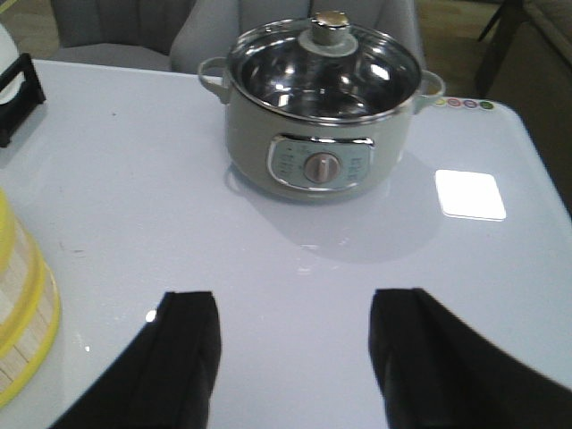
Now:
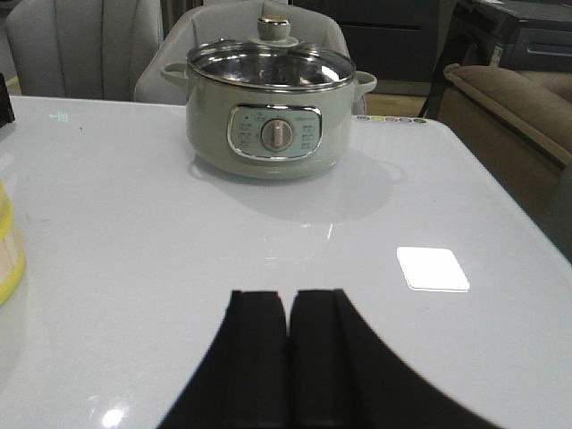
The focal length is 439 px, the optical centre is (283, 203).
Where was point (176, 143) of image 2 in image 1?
[213, 138]
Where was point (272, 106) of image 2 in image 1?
[318, 139]
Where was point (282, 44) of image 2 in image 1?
[338, 51]
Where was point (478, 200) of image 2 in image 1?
[541, 237]
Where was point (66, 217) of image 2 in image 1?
[100, 247]
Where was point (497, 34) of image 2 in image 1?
out of view
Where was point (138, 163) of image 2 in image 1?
[172, 168]
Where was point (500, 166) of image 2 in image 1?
[569, 130]
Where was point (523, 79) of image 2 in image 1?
out of view
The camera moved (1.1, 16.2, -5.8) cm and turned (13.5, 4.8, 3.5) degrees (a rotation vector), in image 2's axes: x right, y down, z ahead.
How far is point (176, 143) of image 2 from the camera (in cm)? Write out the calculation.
Same point in image 1: (213, 138)
Lens distortion: small
With the camera's turn undone = (213, 138) rotated by (-13.5, -4.8, -3.5) degrees = (174, 247)
Shift in y = 247 - 143 = 104 px
Pixels from centre = 247 - 203 = 44 px
Depth = (focal length * move down - pixels from centre * move ahead) / shift = (439 * 16.2 - 44 * (-5.8)) / 104 = (7111.8 - (-255.2)) / 104 = 7367 / 104 = 70.8 cm
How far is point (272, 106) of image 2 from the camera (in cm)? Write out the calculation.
Same point in image 1: (318, 139)
Lens distortion: small
With the camera's turn undone = (318, 139) rotated by (-13.5, -4.8, -3.5) degrees = (280, 242)
Shift in y = 242 - 106 = 136 px
Pixels from centre = 242 - 203 = 39 px
Depth = (focal length * move down - pixels from centre * move ahead) / shift = (439 * 16.2 - 39 * (-5.8)) / 136 = (7111.8 - (-226.2)) / 136 = 7338 / 136 = 54.0 cm
